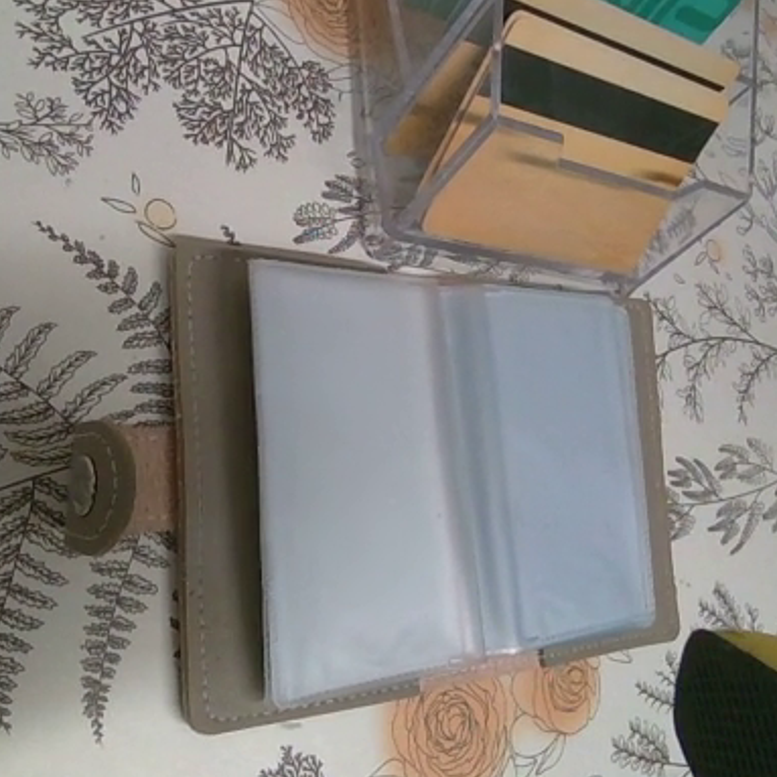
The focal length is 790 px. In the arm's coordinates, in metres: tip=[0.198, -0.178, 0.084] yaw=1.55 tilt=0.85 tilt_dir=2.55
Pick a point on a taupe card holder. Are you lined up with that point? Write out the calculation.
Taupe card holder: at (222, 636)
Where the gripper would land if lowered vertically: (97, 635)
Offset right in the image ≈ 0.024 m
Offset up in the image ≈ -0.001 m
Image right, in the arm's axes = (cos(yaw), sin(yaw)) = (cos(1.55), sin(1.55)) = (0.021, 1.000)
Image up, in the arm's axes = (-sin(yaw), cos(yaw)) = (-1.000, 0.021)
Move = offset right · image right + offset up · image up = 0.024 · (0.021, 1.000) + (-0.001) · (-1.000, 0.021) = (0.002, 0.024) m
New position = tip + move = (0.198, -0.178) + (0.002, 0.024) = (0.200, -0.154) m
Length of the move = √(0.002² + 0.024²) = 0.024 m
Lined up (within 0.02 m)? 0.024 ≥ 0.02, so no
